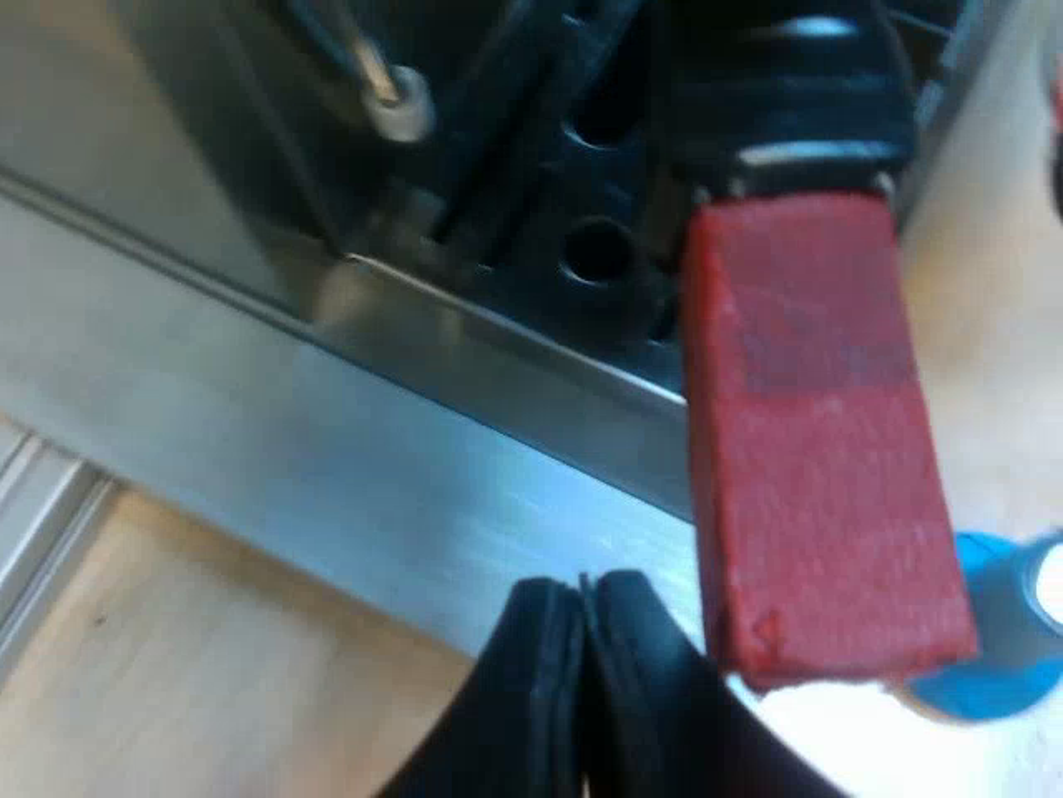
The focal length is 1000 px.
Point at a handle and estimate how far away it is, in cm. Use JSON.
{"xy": [814, 433], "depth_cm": 8.6}
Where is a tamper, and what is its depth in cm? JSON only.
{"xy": [992, 669], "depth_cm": 25.1}
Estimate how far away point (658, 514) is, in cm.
23.4
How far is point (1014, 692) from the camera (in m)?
0.253
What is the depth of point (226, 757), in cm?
26.9
